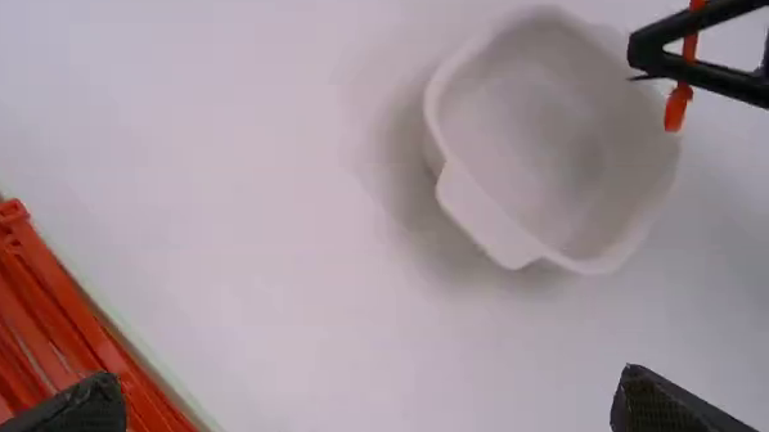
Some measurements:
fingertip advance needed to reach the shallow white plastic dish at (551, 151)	0.253 m
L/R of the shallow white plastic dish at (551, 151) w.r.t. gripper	right
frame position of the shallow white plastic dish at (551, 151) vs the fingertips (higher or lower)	higher
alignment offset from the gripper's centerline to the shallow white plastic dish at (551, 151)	right by 0.123 m / down by 0.039 m
